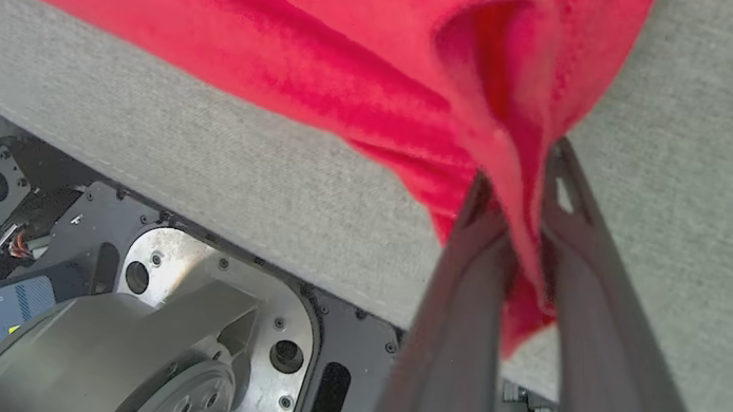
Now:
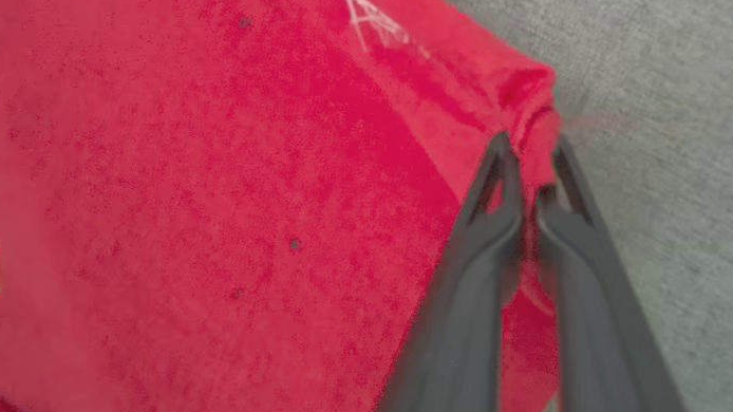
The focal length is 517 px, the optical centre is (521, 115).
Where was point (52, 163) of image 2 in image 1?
out of view
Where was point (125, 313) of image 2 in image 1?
out of view
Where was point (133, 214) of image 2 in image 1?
out of view
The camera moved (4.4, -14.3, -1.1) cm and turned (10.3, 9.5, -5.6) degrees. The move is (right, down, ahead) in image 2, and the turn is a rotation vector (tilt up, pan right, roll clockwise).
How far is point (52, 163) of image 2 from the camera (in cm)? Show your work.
Match in image 1: out of view, so can't triangulate
Depth by eye ~ 13.9 cm
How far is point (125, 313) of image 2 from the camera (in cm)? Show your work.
Match in image 1: out of view, so can't triangulate
Depth by eye ~ 13.4 cm
